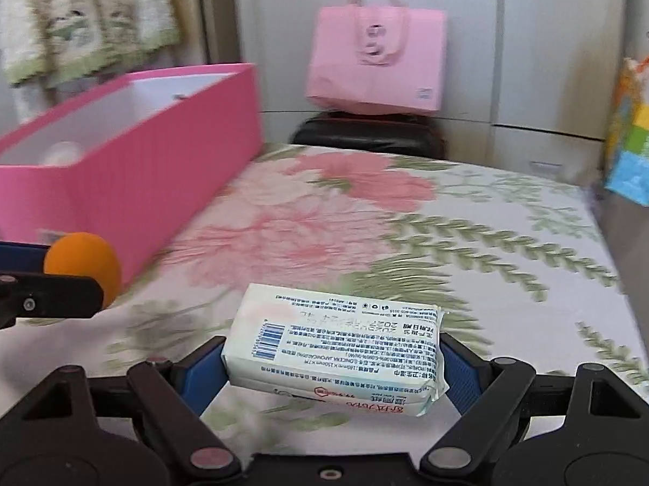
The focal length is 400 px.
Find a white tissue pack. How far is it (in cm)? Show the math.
Position in the image: (369, 355)
Edge pixels: (228, 337), (442, 363)
Apparent size = sqrt((442 - 228)**2 + (363 - 337)**2) = 216 px
Real size ~ 7.1 cm
Depth = focal length * real size / apparent size = 400 * 7.1 / 216 = 13.1 cm
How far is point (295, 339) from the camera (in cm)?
12.9
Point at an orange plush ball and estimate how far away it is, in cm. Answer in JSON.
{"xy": [81, 252], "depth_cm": 16.6}
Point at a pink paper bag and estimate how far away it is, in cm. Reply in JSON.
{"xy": [375, 60], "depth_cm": 85.7}
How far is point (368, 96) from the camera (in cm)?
87.9
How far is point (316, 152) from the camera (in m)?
0.470
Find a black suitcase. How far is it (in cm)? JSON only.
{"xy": [414, 135], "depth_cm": 87.3}
